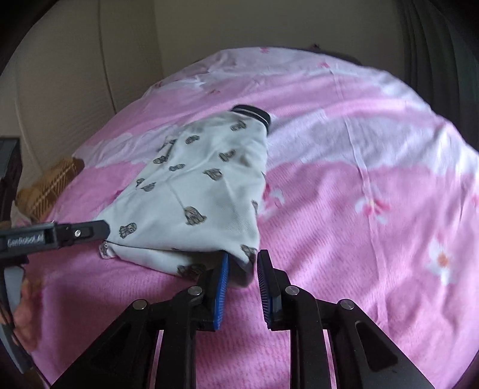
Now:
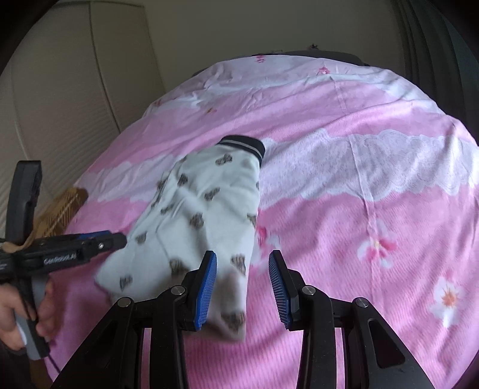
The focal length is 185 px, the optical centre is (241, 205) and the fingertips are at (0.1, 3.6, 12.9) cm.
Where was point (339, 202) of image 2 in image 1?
[336, 167]
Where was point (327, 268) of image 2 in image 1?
[329, 218]
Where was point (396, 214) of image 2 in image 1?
[388, 182]
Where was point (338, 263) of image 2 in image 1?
[338, 215]
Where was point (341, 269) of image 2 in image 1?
[341, 220]
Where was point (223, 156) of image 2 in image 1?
[237, 123]
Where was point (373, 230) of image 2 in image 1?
[368, 191]
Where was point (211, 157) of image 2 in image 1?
[224, 123]
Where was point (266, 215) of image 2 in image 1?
[268, 174]
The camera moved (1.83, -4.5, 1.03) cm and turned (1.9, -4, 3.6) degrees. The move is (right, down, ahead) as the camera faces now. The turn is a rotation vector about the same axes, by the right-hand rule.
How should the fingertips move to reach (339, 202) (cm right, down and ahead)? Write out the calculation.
In image 1: (336, 167)
Lens distortion: too large to triangulate
Estimated depth ~ 18.9 cm
Right of the camera ~ 11.1 cm
Down from the camera ~ -0.3 cm
From the fingertips = (right, down, depth) - fingertips = (11.1, -0.3, 18.9) - (0.1, 3.6, 12.9) = (11.0, -3.9, 6.0) cm
Between the fingers? no
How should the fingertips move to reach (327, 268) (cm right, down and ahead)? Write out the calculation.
In image 1: (329, 218)
Lens distortion: too large to triangulate
Estimated depth ~ 14.4 cm
Right of the camera ~ 7.7 cm
Down from the camera ~ 5.6 cm
From the fingertips = (right, down, depth) - fingertips = (7.7, 5.6, 14.4) - (0.1, 3.6, 12.9) = (7.6, 2.0, 1.5) cm
Between the fingers? no
